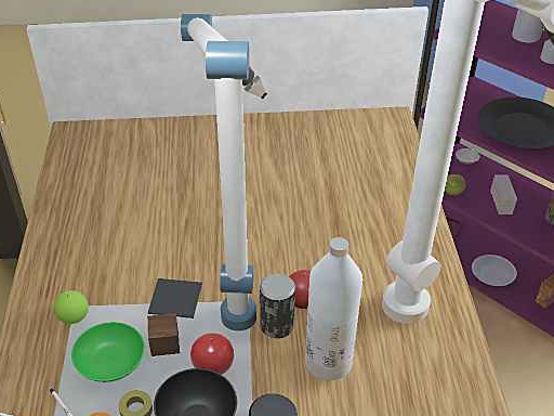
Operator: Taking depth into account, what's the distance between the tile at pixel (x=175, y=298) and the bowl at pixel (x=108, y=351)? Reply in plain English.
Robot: About 0.18m, straight-line.
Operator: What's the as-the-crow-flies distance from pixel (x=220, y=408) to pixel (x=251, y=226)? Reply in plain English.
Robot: It's about 0.49m.
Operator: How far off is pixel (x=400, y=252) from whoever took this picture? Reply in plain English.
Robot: Pixel (x=400, y=252) sits about 1.43m away.
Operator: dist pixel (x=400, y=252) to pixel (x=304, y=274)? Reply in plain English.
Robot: That's roughly 0.19m.
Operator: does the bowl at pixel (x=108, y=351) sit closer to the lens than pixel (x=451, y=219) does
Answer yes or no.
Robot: Yes
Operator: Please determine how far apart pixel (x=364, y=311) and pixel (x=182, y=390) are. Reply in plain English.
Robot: Looks like 0.41m.
